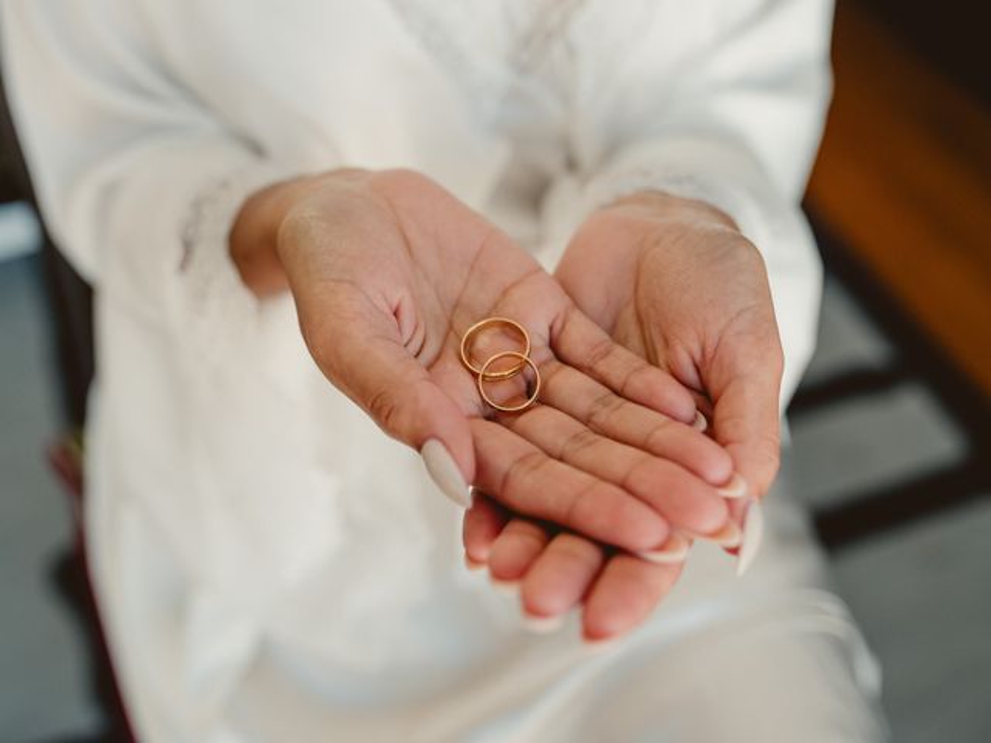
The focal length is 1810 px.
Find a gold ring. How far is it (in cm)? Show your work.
Location: (482, 369)
Opposite edges: (462, 345), (528, 352)
Span in pixels = sqrt((528 - 462)**2 + (352 - 345)**2) = 66 px
True span ~ 2.1 cm
Distance from the camera = focal length * true span / span in pixels = 1810 * 2.1 / 66 = 57.6 cm
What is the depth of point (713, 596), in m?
0.657
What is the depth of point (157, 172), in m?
0.674
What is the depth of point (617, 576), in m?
0.490
